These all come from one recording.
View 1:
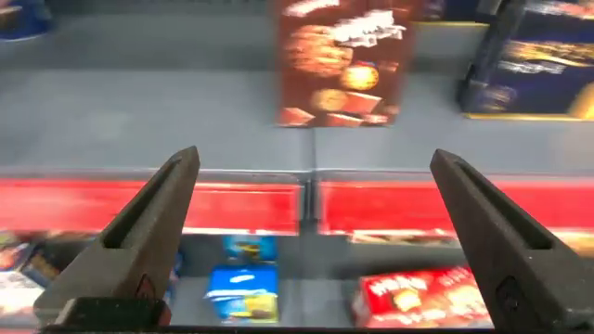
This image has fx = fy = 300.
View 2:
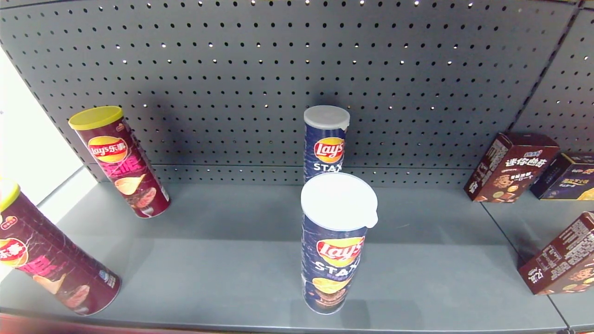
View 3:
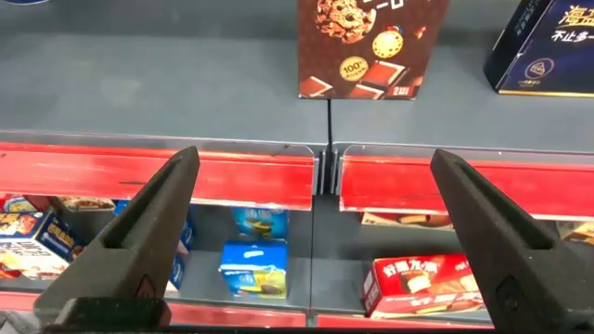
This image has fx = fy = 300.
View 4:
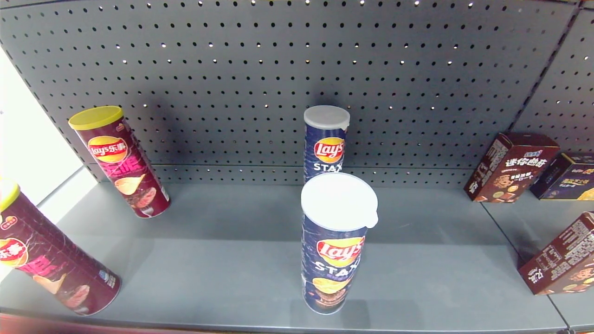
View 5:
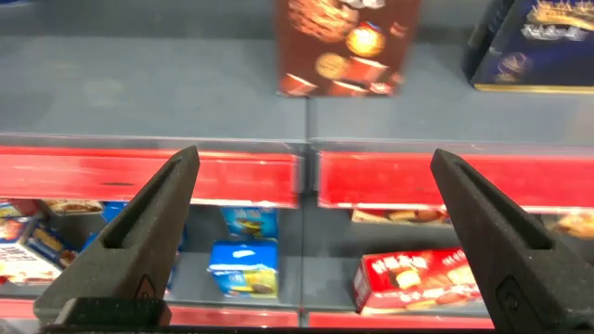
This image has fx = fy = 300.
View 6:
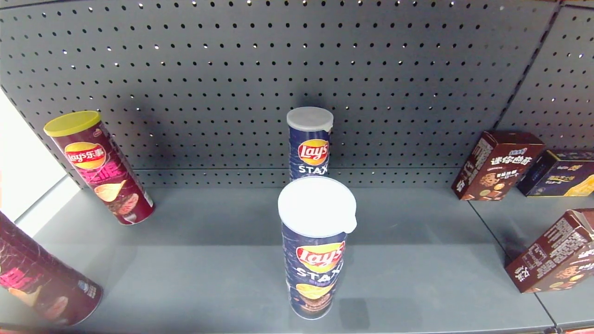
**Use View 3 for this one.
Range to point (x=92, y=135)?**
Depth: 22.2 cm.

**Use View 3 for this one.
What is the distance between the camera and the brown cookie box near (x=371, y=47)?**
It's about 20.9 cm away.

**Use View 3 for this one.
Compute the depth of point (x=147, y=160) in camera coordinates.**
It's roughly 21.7 cm from the lens.

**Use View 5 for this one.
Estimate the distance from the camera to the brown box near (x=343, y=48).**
Estimated at 21.4 cm.

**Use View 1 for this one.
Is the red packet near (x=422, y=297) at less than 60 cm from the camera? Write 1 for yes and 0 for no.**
1

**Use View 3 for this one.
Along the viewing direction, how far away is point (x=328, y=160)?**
Depth: 21.9 cm.

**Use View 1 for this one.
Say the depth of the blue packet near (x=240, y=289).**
About 46.4 cm from the camera.

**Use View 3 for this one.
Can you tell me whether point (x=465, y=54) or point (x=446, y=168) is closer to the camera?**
The nearer one is point (x=446, y=168).

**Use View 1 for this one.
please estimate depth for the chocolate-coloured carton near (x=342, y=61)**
The chocolate-coloured carton near (x=342, y=61) sits about 21.5 cm away.

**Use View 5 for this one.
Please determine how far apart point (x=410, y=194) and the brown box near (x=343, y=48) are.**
roughly 11.6 cm

